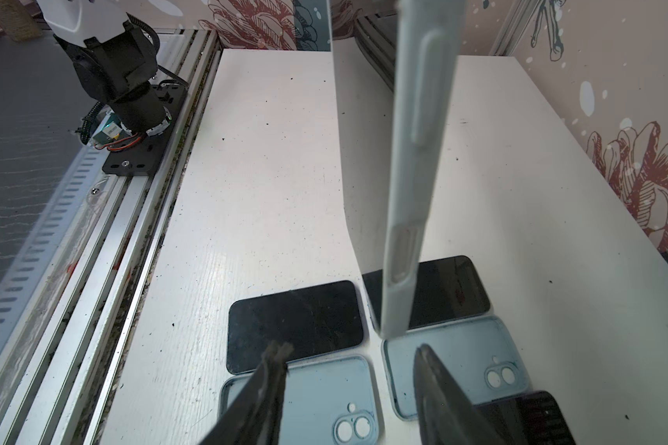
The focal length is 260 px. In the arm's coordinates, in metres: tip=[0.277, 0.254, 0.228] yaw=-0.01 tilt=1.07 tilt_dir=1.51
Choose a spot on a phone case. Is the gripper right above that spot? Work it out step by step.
Phone case: at (330, 403)
Going straight down, the gripper lands at: (328, 386)
Offset right in the image ~ 0.002 m
Offset up in the image ~ -0.014 m
Image right, in the arm's axes = (cos(yaw), sin(yaw)) = (cos(-0.01), sin(-0.01)) = (1.000, -0.010)
Image up, in the arm's axes = (-sin(yaw), cos(yaw)) = (0.010, 1.000)
Move = offset right * image right + offset up * image up = 0.002 * (1.000, -0.010) + (-0.014) * (0.010, 1.000) = (0.002, -0.014) m
Goal = tip + move = (0.277, 0.254) + (0.002, -0.014) = (0.279, 0.240) m
Distance to move = sqrt(0.002**2 + (-0.014)**2) = 0.014 m
Lined up (within 0.02 m)? 0.014 < 0.02, so yes
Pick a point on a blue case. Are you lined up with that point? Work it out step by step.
Blue case: at (473, 346)
Going straight down, the gripper lands at: (328, 386)
Offset right in the image ~ 0.164 m
Offset up in the image ~ 0.034 m
Image right, in the arm's axes = (cos(yaw), sin(yaw)) = (cos(-0.01), sin(-0.01)) = (1.000, -0.010)
Image up, in the arm's axes = (-sin(yaw), cos(yaw)) = (0.010, 1.000)
Move = offset right * image right + offset up * image up = 0.164 * (1.000, -0.010) + 0.034 * (0.010, 1.000) = (0.164, 0.032) m
Goal = tip + move = (0.277, 0.254) + (0.164, 0.032) = (0.441, 0.286) m
Distance to move = sqrt(0.164**2 + 0.032**2) = 0.167 m
Lined up (within 0.02 m)? 0.167 >= 0.02, so no
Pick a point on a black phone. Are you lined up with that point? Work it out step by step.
Black phone: at (312, 317)
Going straight down, the gripper lands at: (328, 386)
Offset right in the image ~ -0.022 m
Offset up in the image ~ 0.062 m
Image right, in the arm's axes = (cos(yaw), sin(yaw)) = (cos(-0.01), sin(-0.01)) = (1.000, -0.010)
Image up, in the arm's axes = (-sin(yaw), cos(yaw)) = (0.010, 1.000)
Move = offset right * image right + offset up * image up = -0.022 * (1.000, -0.010) + 0.062 * (0.010, 1.000) = (-0.021, 0.062) m
Goal = tip + move = (0.277, 0.254) + (-0.021, 0.062) = (0.256, 0.316) m
Distance to move = sqrt((-0.021)**2 + 0.062**2) = 0.065 m
Lined up (within 0.02 m)? 0.065 >= 0.02, so no
